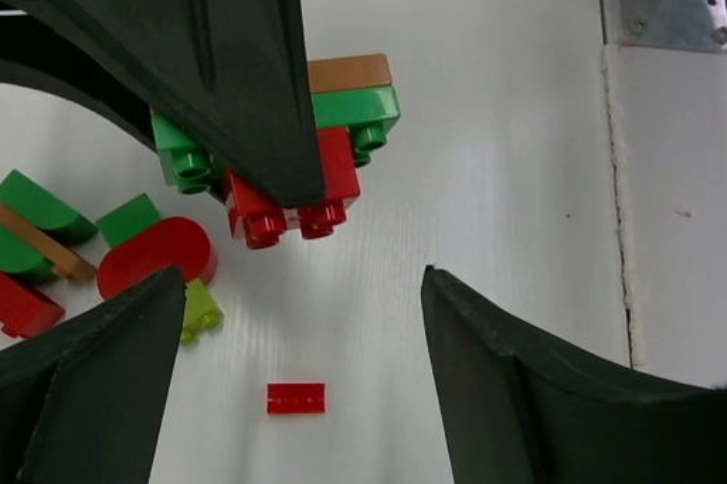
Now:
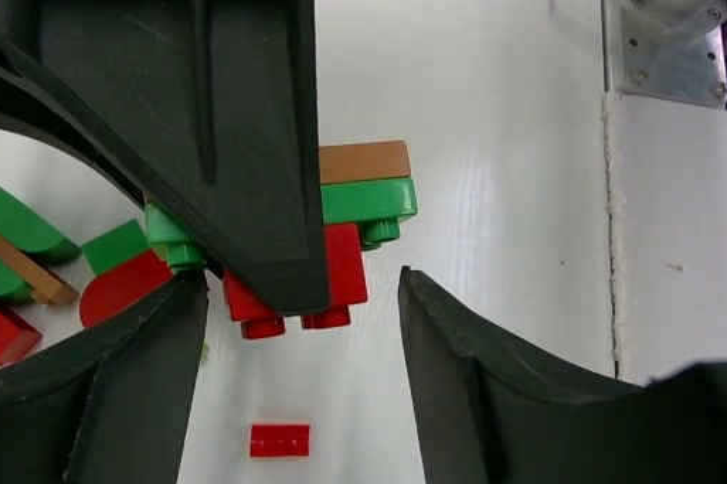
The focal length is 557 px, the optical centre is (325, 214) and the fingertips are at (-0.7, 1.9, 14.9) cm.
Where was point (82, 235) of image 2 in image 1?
[96, 212]
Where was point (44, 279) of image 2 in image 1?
[63, 254]
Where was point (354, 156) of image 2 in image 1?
[340, 68]
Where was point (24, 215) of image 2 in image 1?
[41, 196]
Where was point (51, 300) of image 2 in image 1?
[71, 275]
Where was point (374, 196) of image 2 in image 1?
[360, 102]
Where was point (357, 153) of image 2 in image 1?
[343, 65]
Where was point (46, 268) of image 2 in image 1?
[64, 244]
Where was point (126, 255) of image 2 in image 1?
[137, 227]
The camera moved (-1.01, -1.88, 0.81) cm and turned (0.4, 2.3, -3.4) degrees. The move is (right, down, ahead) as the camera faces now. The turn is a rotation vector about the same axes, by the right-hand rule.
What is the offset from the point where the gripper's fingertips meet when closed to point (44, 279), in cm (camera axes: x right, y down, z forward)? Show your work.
Same point in image 1: (63, 254)
Lens distortion: small
Without the rotation = (63, 254) rotated by (-0.4, -2.3, 3.4) degrees = (33, 242)
Shift in y = 242 - 279 = -37 px
Pixels from centre = 242 - 214 = 28 px
Depth = (focal length * move down - pixels from centre * move ahead) / shift = (557 * (-1.88) - 28 * 0.81) / (-37) = (-1047.16 - 22.68) / (-37) = -1069.84 / (-37) = 28.9 cm
Right of the camera = (x - centre x) * depth / focal length = (44 - 325) * 28.9 / 557 = -14.6 cm
Down from the camera = (y - centre y) * depth / focal length = (279 - 214) * 28.9 / 557 = 3.4 cm
Offset = (right, down, depth) - fingertips = (-14.6, 3.4, 28.9) - (-0.7, 1.9, 14.9) = (-13.9, 1.5, 14.0) cm
Between the fingers? no
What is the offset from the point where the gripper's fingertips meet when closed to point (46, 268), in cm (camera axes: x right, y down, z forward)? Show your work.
Same point in image 1: (64, 244)
Lens distortion: small
Without the rotation = (64, 244) rotated by (-0.4, -2.3, 3.4) degrees = (35, 232)
Shift in y = 232 - 268 = -36 px
Pixels from centre = 232 - 214 = 18 px
Depth = (focal length * move down - pixels from centre * move ahead) / shift = (557 * (-1.88) - 18 * 0.81) / (-36) = (-1047.16 - 14.58) / (-36) = -1061.74 / (-36) = 29.5 cm
Right of the camera ~ -15.0 cm
Down from the camera ~ 2.9 cm
Offset = (right, down, depth) - fingertips = (-15.0, 2.9, 29.5) - (-0.7, 1.9, 14.9) = (-14.3, 1.0, 14.6) cm
Between the fingers? no
